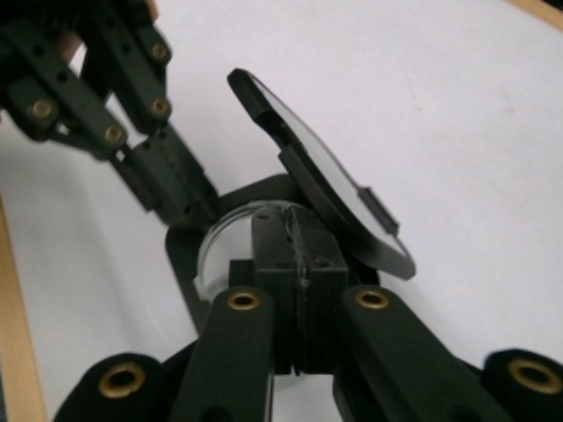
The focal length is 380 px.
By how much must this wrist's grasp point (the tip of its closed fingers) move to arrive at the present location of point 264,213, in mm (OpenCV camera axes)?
(-5, -6, 0)

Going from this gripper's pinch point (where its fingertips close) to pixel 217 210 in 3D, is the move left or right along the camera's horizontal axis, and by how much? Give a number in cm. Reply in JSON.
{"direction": "left", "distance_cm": 2.6}

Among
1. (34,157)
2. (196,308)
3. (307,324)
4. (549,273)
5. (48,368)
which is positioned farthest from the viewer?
(34,157)

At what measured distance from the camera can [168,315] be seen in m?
0.22

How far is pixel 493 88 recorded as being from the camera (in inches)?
13.08

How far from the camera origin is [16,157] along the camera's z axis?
0.897 feet

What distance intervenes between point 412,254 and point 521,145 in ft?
0.44

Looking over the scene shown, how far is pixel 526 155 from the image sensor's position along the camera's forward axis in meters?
0.29

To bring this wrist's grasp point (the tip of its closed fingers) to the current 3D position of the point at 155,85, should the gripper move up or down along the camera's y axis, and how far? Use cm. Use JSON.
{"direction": "up", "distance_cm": 5.4}

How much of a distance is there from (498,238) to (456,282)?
0.05 m

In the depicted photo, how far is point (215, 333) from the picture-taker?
0.203 feet

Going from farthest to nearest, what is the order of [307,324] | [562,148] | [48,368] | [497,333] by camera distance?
[562,148] → [497,333] → [48,368] → [307,324]

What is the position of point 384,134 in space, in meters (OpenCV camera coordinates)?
(0.078, -0.059, 0.299)

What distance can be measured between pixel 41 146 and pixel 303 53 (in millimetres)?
235

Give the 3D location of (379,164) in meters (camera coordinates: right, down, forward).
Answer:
(0.070, -0.034, 0.284)

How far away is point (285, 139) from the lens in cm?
12.7

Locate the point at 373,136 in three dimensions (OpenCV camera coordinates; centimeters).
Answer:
(7.0, -5.7, 29.8)

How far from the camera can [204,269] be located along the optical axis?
0.13 metres

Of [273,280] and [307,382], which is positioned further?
[307,382]

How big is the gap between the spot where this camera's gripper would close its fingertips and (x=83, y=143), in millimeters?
77

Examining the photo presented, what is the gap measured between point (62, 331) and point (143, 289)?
0.165 ft

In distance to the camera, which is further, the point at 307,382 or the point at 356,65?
the point at 356,65

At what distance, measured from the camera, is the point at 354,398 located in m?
0.07

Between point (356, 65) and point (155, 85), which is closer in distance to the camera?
point (155, 85)

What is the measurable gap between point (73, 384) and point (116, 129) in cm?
15.0

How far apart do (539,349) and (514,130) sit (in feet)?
0.55

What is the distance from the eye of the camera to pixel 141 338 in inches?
8.30
